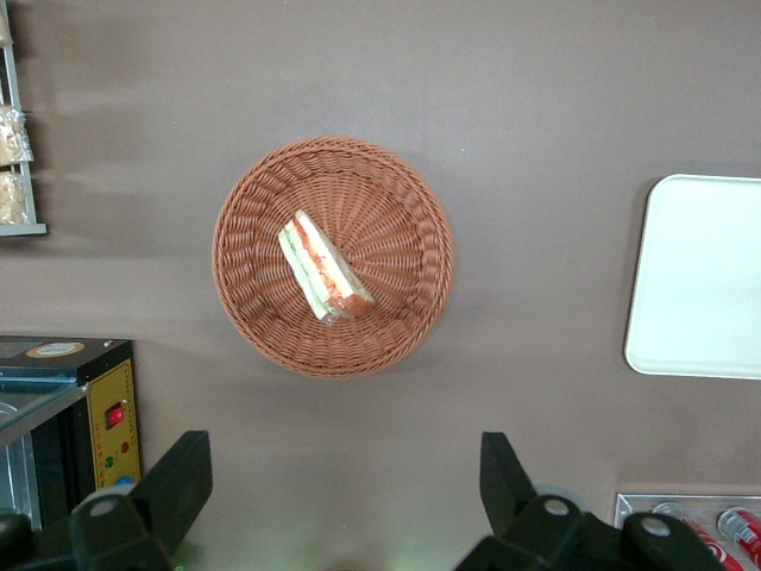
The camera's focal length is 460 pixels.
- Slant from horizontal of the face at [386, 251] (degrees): 2
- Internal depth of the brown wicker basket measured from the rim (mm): 41
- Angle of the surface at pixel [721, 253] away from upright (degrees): 89
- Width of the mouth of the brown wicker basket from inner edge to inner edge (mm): 274
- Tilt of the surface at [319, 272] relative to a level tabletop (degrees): 41
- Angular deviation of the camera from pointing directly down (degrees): 10
